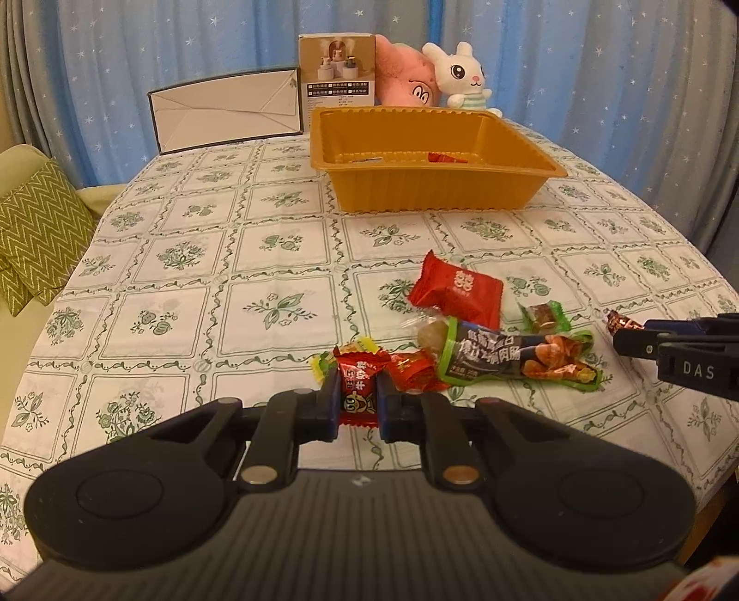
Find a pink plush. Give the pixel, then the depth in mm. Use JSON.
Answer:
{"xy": [407, 76], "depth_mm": 555}

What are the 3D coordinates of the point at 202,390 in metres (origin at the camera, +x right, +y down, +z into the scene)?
(-0.099, 0.062, 0.194)

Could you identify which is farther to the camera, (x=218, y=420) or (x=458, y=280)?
(x=458, y=280)

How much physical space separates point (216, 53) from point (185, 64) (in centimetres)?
10.4

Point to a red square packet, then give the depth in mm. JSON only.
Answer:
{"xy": [455, 289], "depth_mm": 230}

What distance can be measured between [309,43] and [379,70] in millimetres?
144

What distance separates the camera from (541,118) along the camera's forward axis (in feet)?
2.644

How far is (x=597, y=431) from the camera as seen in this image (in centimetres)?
16.7

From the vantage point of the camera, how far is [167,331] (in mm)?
228

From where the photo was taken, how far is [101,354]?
0.676ft

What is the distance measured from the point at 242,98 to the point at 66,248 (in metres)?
0.801

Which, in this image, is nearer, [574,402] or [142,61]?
[574,402]

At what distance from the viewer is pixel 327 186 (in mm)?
399

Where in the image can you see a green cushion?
[37,227]

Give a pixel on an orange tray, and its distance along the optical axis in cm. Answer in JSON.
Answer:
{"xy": [434, 185], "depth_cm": 32.5}

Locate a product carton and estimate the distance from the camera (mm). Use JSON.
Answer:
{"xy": [336, 70], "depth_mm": 517}

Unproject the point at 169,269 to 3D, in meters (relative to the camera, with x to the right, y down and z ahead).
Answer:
(-0.176, -0.021, 0.282)

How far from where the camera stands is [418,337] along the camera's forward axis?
223 mm

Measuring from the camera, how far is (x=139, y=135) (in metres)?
0.897

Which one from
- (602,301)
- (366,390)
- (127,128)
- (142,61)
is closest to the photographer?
(366,390)

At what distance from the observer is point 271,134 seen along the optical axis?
1.822 feet

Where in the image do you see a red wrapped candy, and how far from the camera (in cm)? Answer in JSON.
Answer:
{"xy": [359, 370], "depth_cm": 14.5}

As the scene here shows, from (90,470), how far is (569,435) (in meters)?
0.109
